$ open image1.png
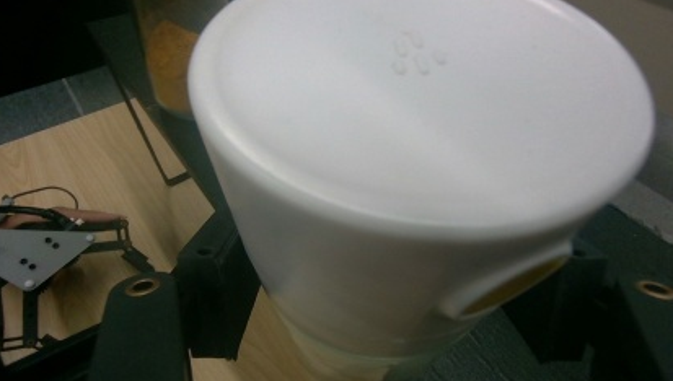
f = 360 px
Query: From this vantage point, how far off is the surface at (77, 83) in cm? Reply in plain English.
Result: The camera is 144.6 centimeters from the surface at (77, 83).
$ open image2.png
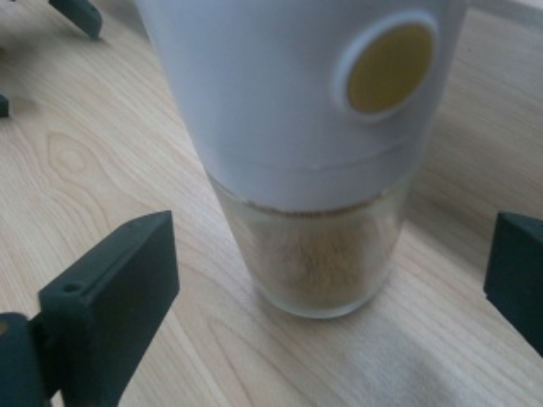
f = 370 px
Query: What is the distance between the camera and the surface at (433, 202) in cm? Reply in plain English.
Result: Somewhere near 15.5 centimeters.
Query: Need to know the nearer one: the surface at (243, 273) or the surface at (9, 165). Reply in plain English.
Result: The closer one is the surface at (243, 273).
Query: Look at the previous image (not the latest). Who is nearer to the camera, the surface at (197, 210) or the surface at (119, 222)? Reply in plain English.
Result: The surface at (119, 222) is the nearer one.
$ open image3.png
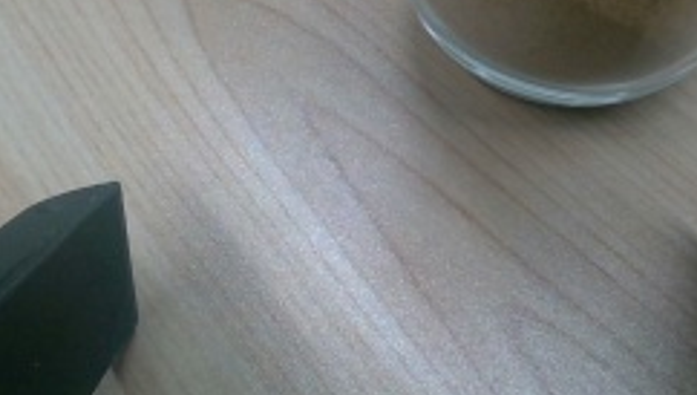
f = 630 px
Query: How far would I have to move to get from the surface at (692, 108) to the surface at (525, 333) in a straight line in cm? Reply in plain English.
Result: Close to 5.1 centimeters.
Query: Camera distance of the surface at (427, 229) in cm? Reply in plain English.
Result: 10.1 centimeters from the camera.
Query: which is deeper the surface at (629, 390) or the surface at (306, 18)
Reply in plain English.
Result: The more distant is the surface at (306, 18).
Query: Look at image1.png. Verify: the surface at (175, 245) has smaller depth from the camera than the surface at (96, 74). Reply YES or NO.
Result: YES
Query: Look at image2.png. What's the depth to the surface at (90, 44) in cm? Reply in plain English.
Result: It's about 27.8 centimeters away.
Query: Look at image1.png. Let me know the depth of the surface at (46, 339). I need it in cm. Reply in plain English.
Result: 33.3 centimeters, roughly.
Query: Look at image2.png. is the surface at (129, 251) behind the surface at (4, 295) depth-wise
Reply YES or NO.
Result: NO
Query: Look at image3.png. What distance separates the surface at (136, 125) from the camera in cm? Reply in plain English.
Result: That's 11.1 centimeters.
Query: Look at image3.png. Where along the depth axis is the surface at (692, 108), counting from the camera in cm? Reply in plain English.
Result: I'd say 10.7 centimeters.
